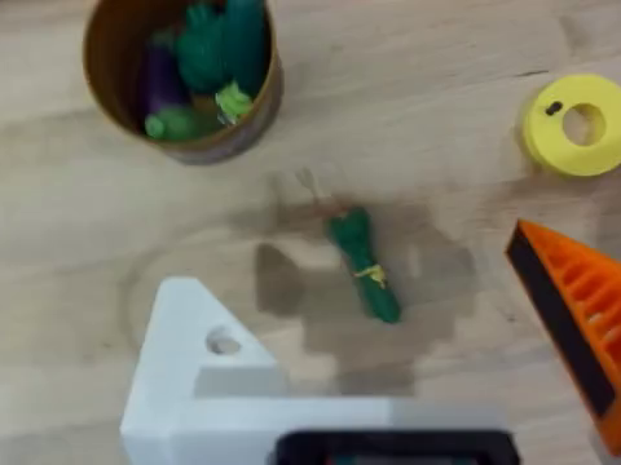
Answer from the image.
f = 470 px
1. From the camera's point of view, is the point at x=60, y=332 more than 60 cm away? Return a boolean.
false
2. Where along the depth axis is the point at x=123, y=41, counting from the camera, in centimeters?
37.6 cm
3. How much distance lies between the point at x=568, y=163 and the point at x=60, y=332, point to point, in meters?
0.478 m
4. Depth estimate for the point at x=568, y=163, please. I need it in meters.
0.430 m
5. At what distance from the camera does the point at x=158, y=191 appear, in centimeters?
43.0 cm
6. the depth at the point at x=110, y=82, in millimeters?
372 mm
